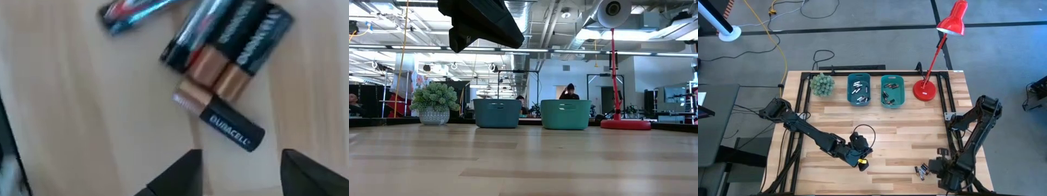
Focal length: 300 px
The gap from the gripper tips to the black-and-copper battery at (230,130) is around 1.5 in.
